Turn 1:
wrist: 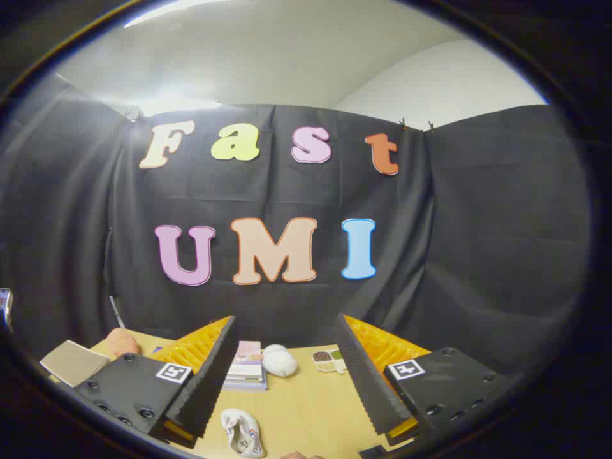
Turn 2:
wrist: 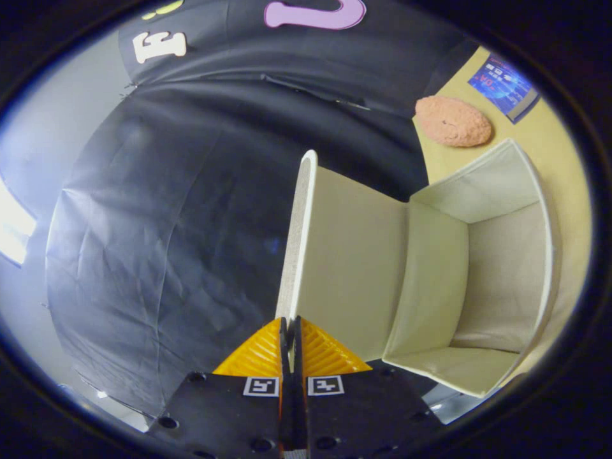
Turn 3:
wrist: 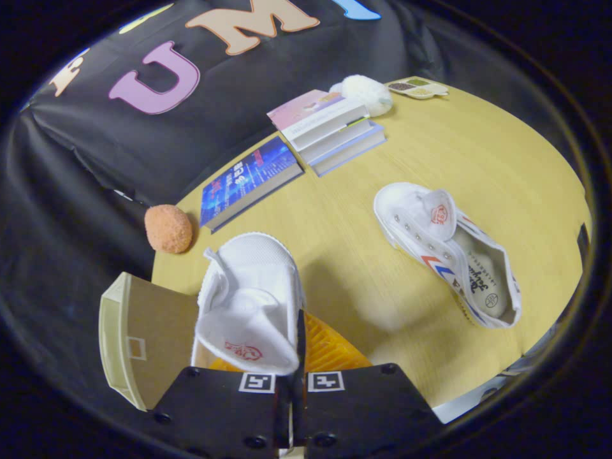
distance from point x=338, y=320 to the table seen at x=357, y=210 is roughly 18.7 cm
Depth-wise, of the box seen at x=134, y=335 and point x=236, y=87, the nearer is the box seen at x=134, y=335.
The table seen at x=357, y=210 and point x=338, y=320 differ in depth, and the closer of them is point x=338, y=320.
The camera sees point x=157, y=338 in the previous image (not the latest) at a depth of 40.0 cm.
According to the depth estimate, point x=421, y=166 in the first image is 108.3 cm from the camera.
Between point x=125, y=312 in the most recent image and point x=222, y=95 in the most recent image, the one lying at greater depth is point x=222, y=95 in the most recent image.
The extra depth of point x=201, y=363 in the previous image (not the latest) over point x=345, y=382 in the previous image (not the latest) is 35.0 cm.
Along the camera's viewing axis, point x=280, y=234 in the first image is 92.6 cm out.
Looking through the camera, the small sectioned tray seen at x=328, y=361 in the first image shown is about 66.5 cm away.
